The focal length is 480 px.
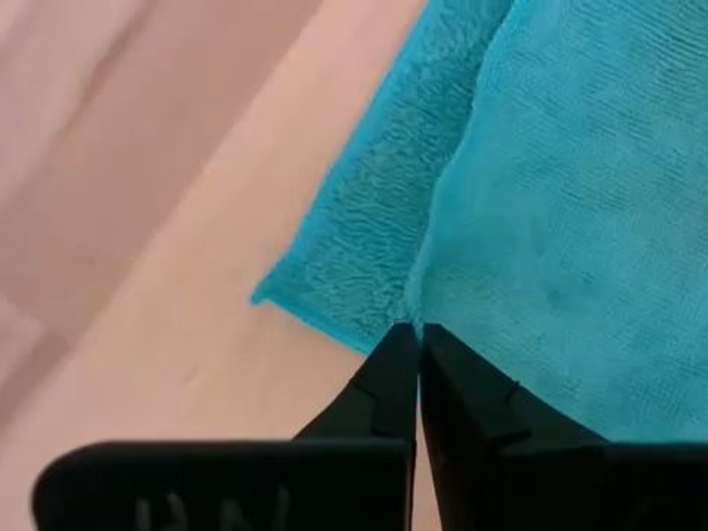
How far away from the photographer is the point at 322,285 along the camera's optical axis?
16.2cm

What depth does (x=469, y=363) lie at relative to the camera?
0.08 metres

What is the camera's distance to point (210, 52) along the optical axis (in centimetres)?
16.7

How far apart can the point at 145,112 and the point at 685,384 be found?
205mm

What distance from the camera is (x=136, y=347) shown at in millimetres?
169

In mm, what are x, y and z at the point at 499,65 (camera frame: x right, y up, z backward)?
(48, 66, -156)

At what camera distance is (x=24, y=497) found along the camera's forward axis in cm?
17.1

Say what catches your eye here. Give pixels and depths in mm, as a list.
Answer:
- cloth (606,221): 154 mm

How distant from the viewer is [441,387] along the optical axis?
0.271ft

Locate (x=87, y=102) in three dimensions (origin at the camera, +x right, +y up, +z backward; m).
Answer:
(-0.093, 0.057, -0.170)

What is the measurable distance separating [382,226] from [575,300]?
6.9 centimetres

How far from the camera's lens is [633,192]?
0.503 feet

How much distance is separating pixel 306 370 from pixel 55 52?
141 millimetres

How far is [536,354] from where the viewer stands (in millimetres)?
156

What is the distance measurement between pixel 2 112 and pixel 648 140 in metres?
0.22
